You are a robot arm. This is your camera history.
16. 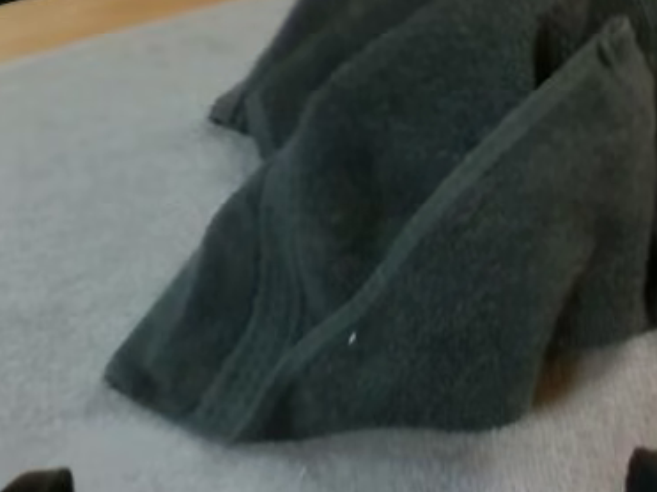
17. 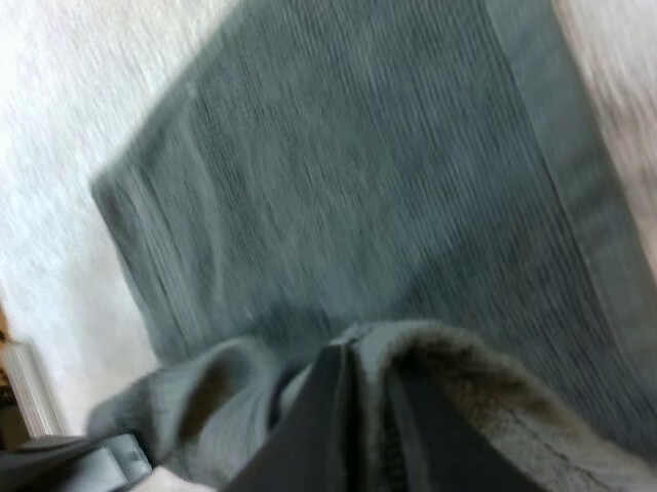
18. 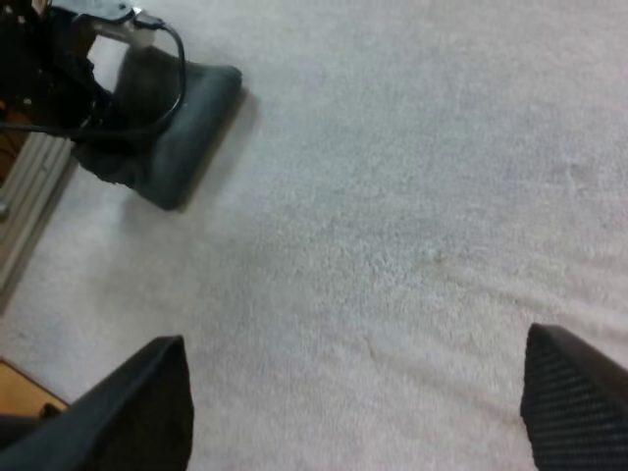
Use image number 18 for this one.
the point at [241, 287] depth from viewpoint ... 51.7 cm.
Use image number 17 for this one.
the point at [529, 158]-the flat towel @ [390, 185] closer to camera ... The point at [529, 158].
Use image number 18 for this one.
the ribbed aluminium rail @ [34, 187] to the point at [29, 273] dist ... 10.3 cm.
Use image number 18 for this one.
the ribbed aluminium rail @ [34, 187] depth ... 68.4 cm.
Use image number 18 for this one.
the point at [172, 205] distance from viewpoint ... 57.6 cm.
